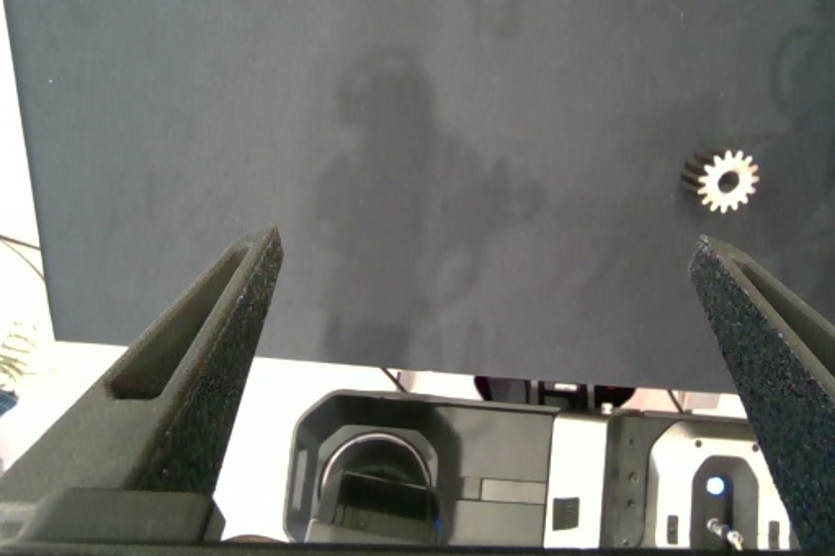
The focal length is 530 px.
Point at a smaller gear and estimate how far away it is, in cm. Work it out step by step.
Position in the image: (721, 174)
Endpoints: (698, 154), (748, 199)
Apparent size = √((748 - 698)² + (199 - 154)²) = 67 px
Physical size ≈ 4.5 cm
Depth = focal length × physical size / apparent size = 530 × 4.5 / 67 = 35.6 cm
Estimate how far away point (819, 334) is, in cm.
9.3
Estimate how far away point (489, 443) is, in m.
0.476
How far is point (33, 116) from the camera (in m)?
0.336
